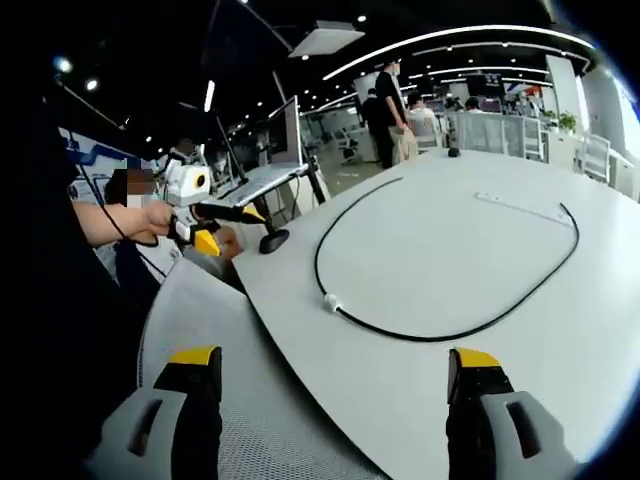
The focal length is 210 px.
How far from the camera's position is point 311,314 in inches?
12.85

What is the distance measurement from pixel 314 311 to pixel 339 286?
63 millimetres

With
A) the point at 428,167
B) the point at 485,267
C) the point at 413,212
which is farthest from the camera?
the point at 428,167

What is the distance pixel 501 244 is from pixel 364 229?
12.26 inches

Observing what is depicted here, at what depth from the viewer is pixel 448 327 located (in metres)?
0.226

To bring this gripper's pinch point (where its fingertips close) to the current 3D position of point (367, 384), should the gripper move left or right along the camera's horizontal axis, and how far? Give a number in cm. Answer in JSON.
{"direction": "right", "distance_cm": 4.1}

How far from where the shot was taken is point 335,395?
0.202 metres

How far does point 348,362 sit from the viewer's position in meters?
0.236

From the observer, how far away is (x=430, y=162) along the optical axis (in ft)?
2.676

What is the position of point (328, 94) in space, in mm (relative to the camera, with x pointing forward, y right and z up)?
(4477, 2, 4027)

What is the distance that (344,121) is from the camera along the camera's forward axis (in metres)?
4.900

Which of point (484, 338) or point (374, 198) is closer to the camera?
point (484, 338)

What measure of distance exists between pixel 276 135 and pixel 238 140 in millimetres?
4574

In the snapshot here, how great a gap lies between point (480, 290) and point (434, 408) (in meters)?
0.182

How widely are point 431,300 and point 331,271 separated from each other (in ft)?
0.642

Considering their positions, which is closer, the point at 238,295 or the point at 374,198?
the point at 238,295

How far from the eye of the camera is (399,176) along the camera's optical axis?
0.747m

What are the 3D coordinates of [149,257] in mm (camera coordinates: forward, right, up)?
(514, -590, -30)

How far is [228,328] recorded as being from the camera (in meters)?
0.297

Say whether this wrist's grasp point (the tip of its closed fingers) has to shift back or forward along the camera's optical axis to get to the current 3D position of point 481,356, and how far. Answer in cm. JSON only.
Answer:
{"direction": "back", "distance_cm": 5.0}

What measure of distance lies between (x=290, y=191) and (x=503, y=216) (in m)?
1.991

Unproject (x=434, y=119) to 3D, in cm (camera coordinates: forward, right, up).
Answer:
(218.9, 141.8, 172.6)

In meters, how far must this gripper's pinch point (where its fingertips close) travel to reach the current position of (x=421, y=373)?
0.144

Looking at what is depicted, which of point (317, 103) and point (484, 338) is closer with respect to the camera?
point (484, 338)

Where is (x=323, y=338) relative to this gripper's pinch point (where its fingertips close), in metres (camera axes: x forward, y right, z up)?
(0.154, -0.011, -0.065)

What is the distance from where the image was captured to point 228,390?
17.7 cm

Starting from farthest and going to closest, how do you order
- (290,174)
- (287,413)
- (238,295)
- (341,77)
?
(341,77)
(290,174)
(238,295)
(287,413)
